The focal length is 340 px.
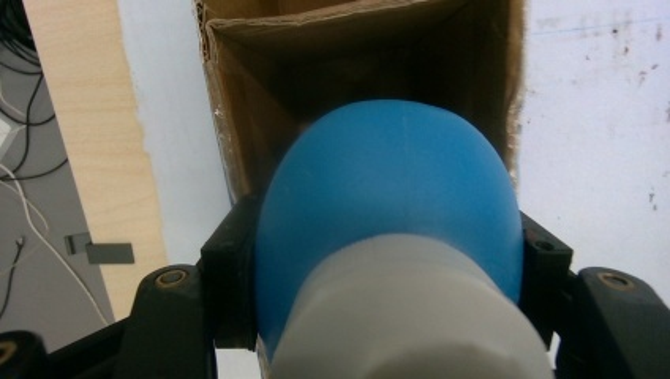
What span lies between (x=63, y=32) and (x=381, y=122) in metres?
0.33

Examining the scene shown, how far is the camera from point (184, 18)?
0.872ft

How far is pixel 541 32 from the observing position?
0.833ft

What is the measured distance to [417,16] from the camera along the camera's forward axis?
132mm

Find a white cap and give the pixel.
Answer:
(408,308)

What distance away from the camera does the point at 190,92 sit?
0.28 metres

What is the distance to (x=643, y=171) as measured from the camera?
0.905 ft

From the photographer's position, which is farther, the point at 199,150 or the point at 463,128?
the point at 199,150

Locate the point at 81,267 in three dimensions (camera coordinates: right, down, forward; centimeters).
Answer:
(-79.8, 24.4, 106.8)

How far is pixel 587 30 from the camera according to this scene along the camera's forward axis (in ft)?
0.83

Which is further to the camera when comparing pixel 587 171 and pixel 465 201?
pixel 587 171

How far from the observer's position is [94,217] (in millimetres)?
320

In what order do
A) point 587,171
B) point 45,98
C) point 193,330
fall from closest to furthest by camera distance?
point 193,330, point 587,171, point 45,98

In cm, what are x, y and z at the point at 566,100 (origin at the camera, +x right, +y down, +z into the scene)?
(18.0, -7.0, 26.5)

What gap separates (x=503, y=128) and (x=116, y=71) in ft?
1.00

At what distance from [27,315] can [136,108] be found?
1286 millimetres

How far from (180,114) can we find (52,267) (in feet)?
3.74

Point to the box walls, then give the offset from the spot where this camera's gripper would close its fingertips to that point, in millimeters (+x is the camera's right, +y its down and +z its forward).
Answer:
[244, 119], offset (-44, -35, 18)

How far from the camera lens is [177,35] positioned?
0.27 meters
